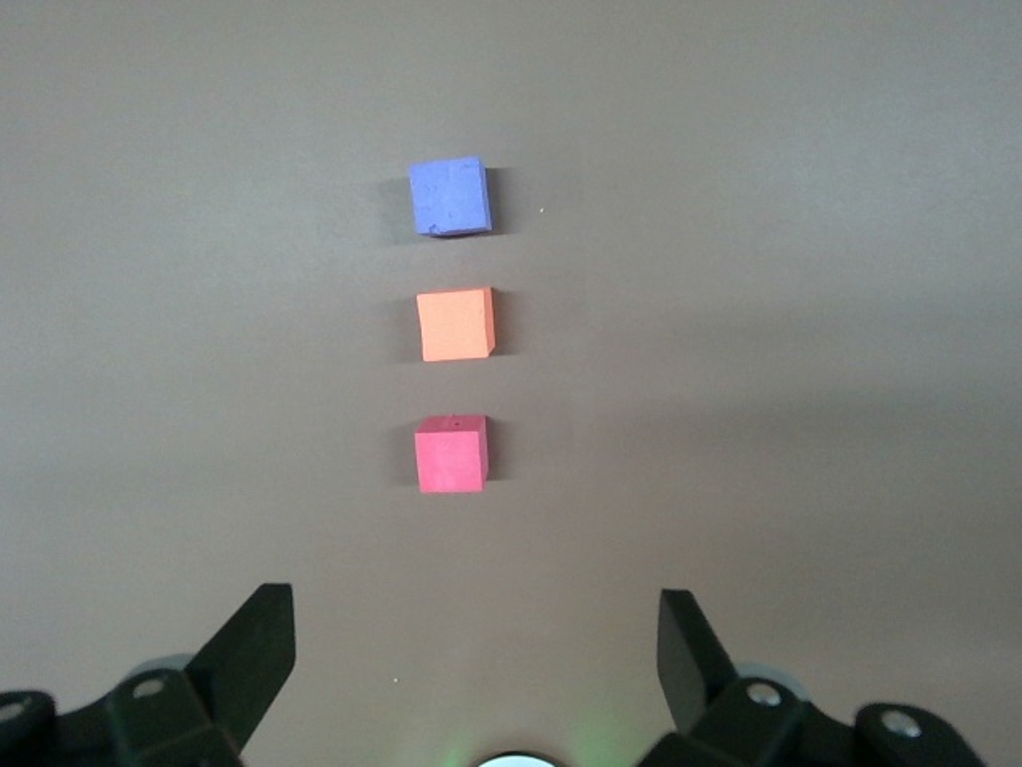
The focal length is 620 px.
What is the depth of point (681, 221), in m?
0.58
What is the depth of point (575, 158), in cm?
57.5
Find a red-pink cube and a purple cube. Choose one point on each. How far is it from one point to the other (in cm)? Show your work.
Red-pink cube: at (451, 456), depth ~ 58.0 cm
Purple cube: at (449, 197), depth ~ 53.1 cm
Gap in the image plane ~ 22.7 cm
Depth gap = 58.0 - 53.1 = 4.9 cm
Total distance = sqrt(gap in the image plane**2 + depth gap**2) = sqrt(22.7**2 + 4.9**2) = 23.2 cm
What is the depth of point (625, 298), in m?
0.60
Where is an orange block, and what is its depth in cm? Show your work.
Location: (455, 325)
Edge pixels: (420, 329), (493, 321)
Size in pixels = sqrt((493 - 420)**2 + (329 - 321)**2) = 73 px
True size ~ 6.6 cm
Depth = focal length * true size / size in pixels = 620 * 6.6 / 73 = 56.1 cm
